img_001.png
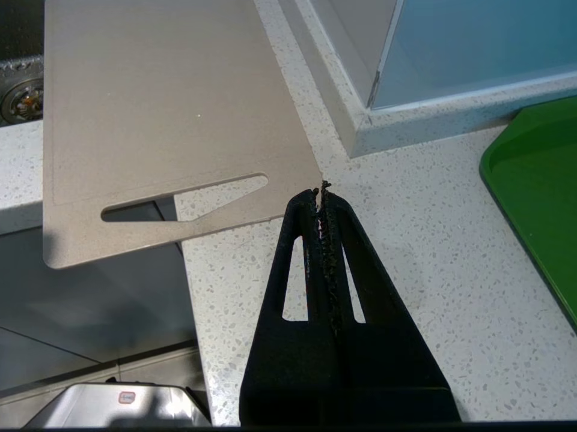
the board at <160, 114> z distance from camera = 39.5 cm
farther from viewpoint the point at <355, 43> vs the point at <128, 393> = the point at <128, 393>
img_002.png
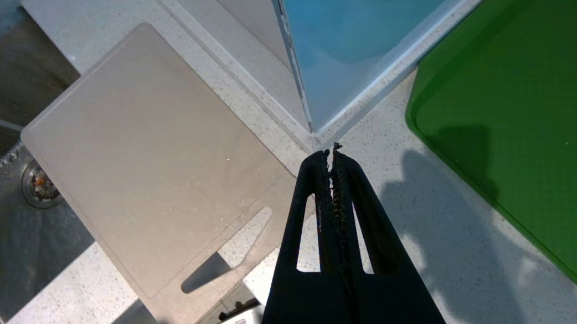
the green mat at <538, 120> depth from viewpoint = 42.9 cm
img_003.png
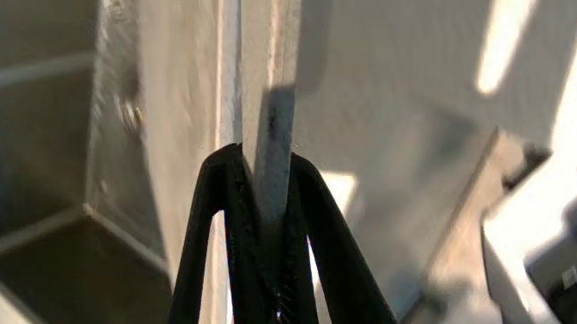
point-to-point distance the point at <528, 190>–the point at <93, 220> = 75.4 cm
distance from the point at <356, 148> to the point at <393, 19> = 8.7 cm
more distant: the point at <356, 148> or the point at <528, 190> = the point at <528, 190>
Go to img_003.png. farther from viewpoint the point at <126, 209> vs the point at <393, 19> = the point at <126, 209>
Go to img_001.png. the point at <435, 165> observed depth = 37.9 cm
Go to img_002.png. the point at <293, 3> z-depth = 18.1 cm
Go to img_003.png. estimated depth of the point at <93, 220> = 95.9 cm
